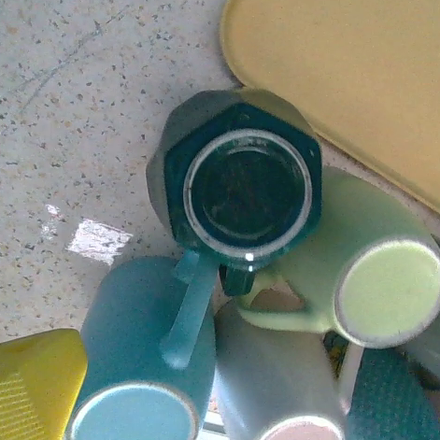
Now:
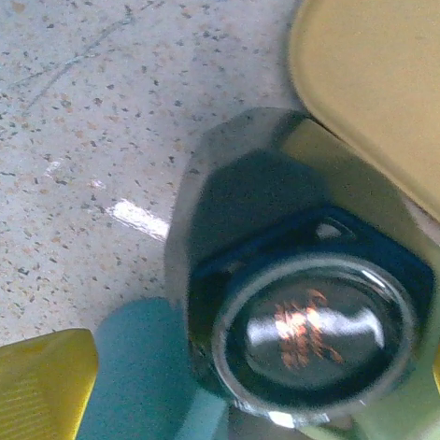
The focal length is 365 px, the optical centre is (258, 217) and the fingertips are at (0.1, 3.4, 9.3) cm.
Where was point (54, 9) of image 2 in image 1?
[40, 29]
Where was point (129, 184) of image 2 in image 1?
[111, 161]
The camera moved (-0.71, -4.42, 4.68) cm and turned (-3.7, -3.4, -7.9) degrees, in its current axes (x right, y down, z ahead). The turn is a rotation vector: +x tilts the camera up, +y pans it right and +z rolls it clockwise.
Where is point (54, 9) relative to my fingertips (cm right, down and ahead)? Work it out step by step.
In image 1: (40, 29)
Lens distortion: small
Without the rotation = (40, 29) rotated by (3.7, 3.4, 7.9) degrees = (90, -23)
Shift in x = 90 − 54 = 36 px
Pixels from centre = 90 − 258 = -168 px
Depth = (focal length × move right − pixels from centre × move ahead) ÷ shift = (365 × (-0.71) − (-168) × 4.68) ÷ 36 = (-259.15 − (-786.24)) ÷ 36 = 527.09 ÷ 36 = 14.6 cm
Right of the camera ≈ -8.3 cm
Down from the camera ≈ -8.4 cm
From the fingertips = (right, down, depth) − fingertips = (-8.3, -8.4, 14.6) − (0.1, 3.4, 9.3) = (-8.4, -11.8, 5.3) cm
If I closed now, would that point be between the fingertips? no
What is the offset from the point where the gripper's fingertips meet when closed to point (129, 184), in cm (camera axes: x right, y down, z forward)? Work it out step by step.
In image 1: (111, 161)
Lens distortion: small
Without the rotation = (111, 161) rotated by (3.7, 3.4, 7.9) degrees = (144, 120)
Shift in y = 120 − 184 = -64 px
Pixels from centre = 120 − 217 = -97 px
Depth = (focal length × move down − pixels from centre × move ahead) ÷ shift = (365 × (-4.42) − (-97) × 4.68) ÷ (-64) = (-1613.3 − (-453.96)) ÷ (-64) = -1159.34 ÷ (-64) = 18.1 cm
Right of the camera = (x − centre x) × depth ÷ focal length = (129 − 258) × 18.1 ÷ 365 = -6.4 cm
Down from the camera = (y − centre y) × depth ÷ focal length = (184 − 217) × 18.1 ÷ 365 = -1.6 cm
From the fingertips = (right, down, depth) − fingertips = (-6.4, -1.6, 18.1) − (0.1, 3.4, 9.3) = (-6.5, -5.0, 8.8) cm
If I closed now, would that point be between the fingertips? no
